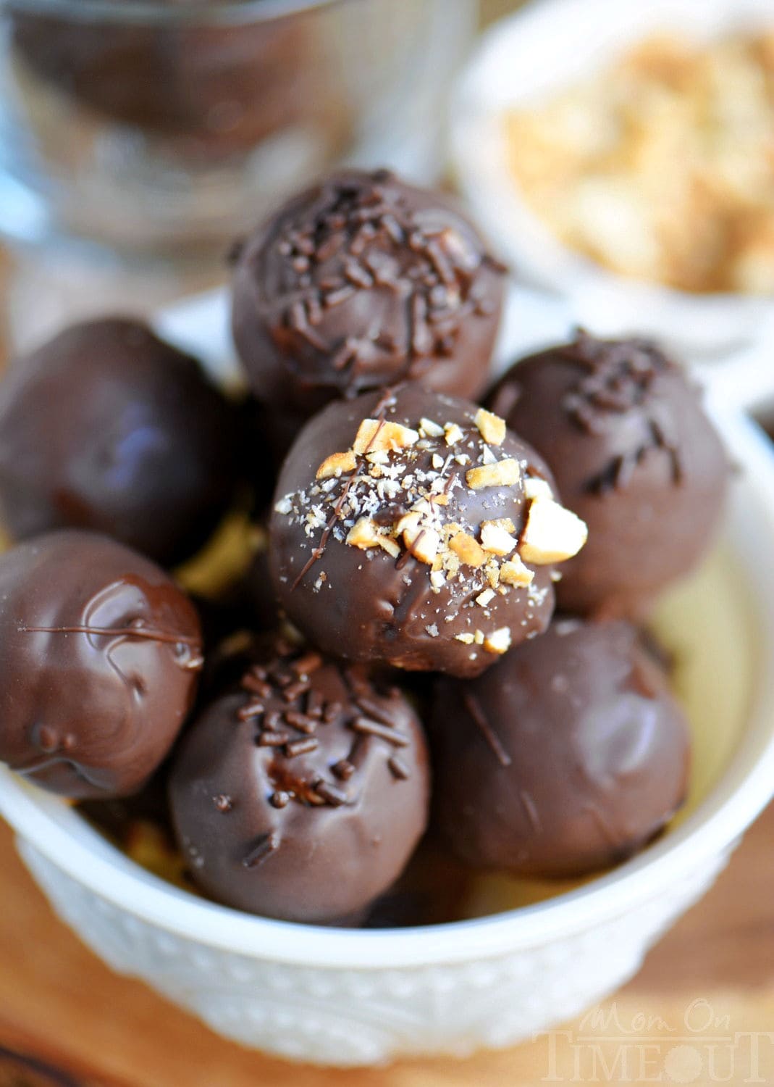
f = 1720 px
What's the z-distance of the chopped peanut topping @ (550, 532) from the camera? 19.0 cm.
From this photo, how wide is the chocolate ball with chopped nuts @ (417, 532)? 3.2 cm.
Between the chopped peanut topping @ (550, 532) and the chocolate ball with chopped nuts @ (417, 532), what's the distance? 1.6 cm.
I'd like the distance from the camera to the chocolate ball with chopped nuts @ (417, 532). 18.5 cm.
